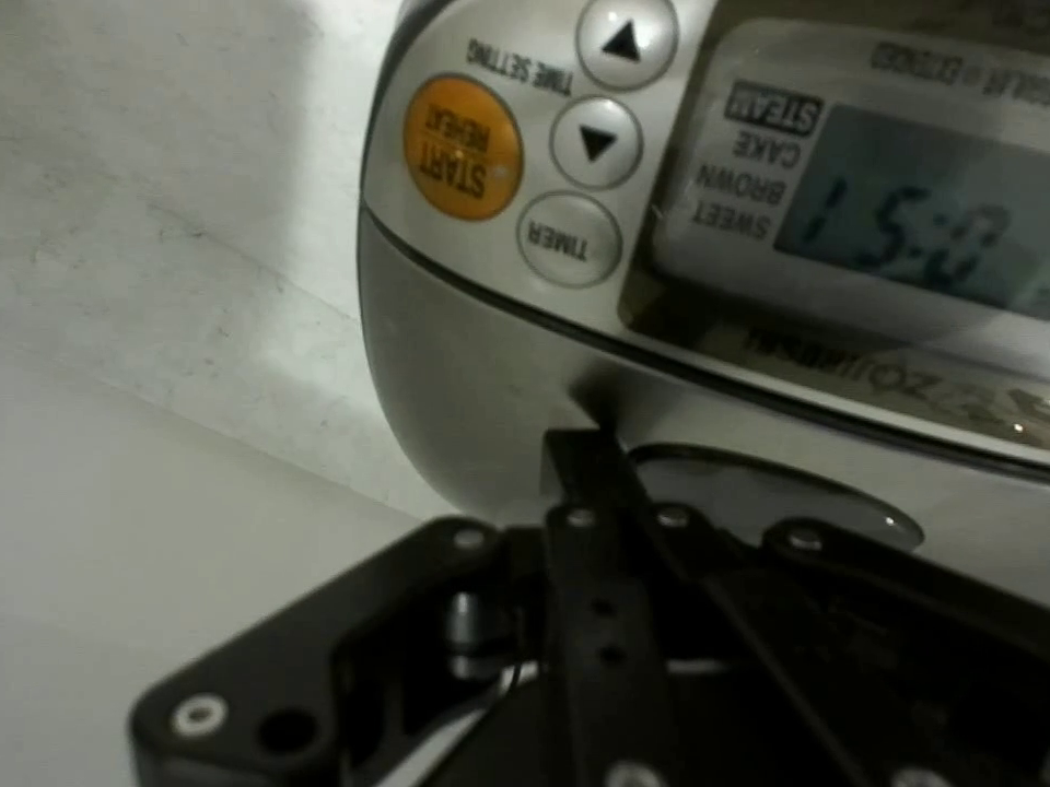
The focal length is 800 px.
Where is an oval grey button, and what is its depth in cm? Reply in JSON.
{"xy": [776, 496], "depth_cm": 16.5}
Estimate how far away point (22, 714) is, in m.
0.593
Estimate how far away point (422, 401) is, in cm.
19.8
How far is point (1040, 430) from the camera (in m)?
0.135
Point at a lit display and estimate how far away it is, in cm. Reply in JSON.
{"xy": [940, 208], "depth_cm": 12.3}
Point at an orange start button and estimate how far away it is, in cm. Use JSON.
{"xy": [464, 148], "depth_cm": 14.4}
